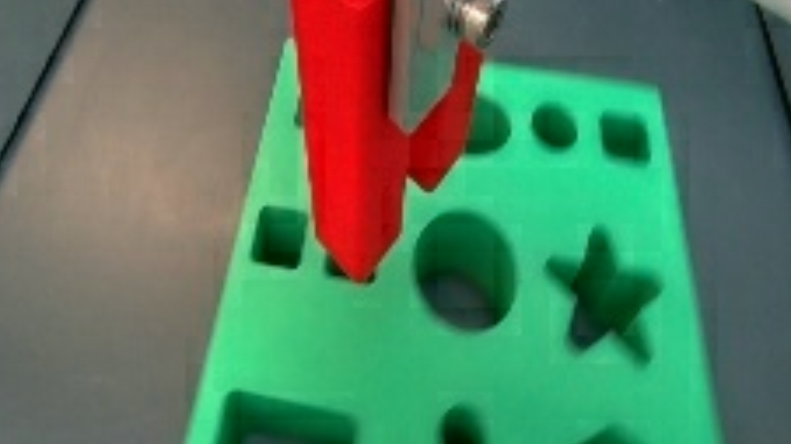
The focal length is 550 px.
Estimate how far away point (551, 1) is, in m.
0.431
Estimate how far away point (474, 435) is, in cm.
24.8
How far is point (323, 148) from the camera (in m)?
0.155
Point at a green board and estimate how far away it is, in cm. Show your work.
Pixel: (516, 407)
Opposite edges: (218, 319), (706, 365)
Size in the image = sqrt((706 - 218)^2 + (365 - 319)^2) = 490 px
True size: about 22.7 cm
Depth = focal length * true size / size in the image = 550 * 22.7 / 490 = 25.5 cm
